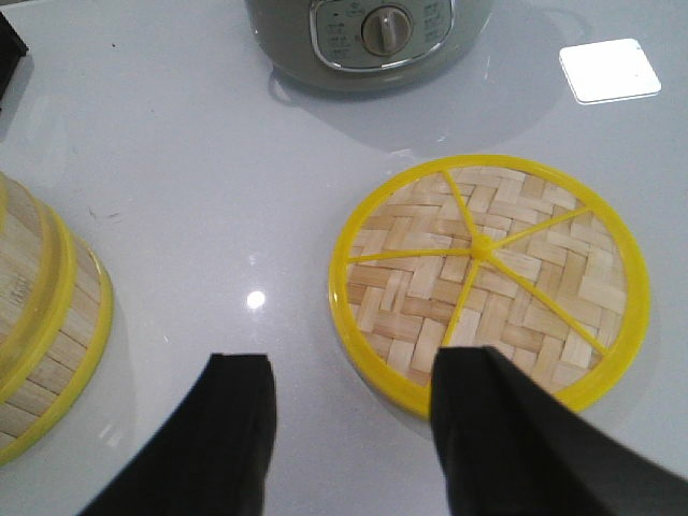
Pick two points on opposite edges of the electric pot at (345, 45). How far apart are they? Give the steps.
True size: about 19.9 cm
Edges: (260, 45), (470, 45)
Size in pixels = 470 - 260 = 210 px
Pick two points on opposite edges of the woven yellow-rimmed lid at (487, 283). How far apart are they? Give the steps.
True size: about 21.6 cm
Edges: (329, 291), (646, 277)
Size in pixels = sqrt((646 - 329)^2 + (291 - 277)^2) = 317 px
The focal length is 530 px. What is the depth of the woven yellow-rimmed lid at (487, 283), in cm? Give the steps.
Depth = focal length * true size / size in pixels = 530 * 21.6 / 317 = 36.1 cm
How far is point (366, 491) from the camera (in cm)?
33.0
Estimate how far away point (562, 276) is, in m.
0.356
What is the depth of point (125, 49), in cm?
62.7
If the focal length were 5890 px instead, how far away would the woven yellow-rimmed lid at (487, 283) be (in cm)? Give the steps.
Depth = focal length * true size / size in pixels = 5890 * 21.6 / 317 = 401.3 cm
